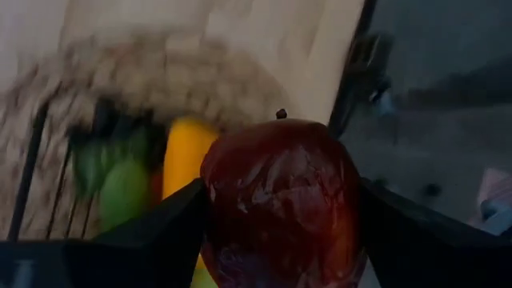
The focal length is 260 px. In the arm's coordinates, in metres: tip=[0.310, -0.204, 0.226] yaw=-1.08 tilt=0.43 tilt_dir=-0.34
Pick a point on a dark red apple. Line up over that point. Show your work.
Dark red apple: at (280, 201)
Going straight down, the gripper lands at: (281, 191)
Error right in the picture ≈ -0.010 m
Error up in the picture ≈ 0.003 m
Picture right, in the arm's axes = (cos(yaw), sin(yaw)) = (cos(-1.08), sin(-1.08)) = (0.471, -0.882)
Picture up, in the arm's axes = (-sin(yaw), cos(yaw)) = (0.882, 0.471)
Move = error right · picture right + error up · picture up = -0.010 · (0.471, -0.882) + 0.003 · (0.882, 0.471) = (-0.002, 0.010) m
Goal = tip + move = (0.310, -0.204) + (-0.002, 0.010) = (0.308, -0.194) m
Length of the move = √((-0.002)² + 0.010²) = 0.010 m
Lined up before moving (within 0.02 m)? 0.010 < 0.02, so yes
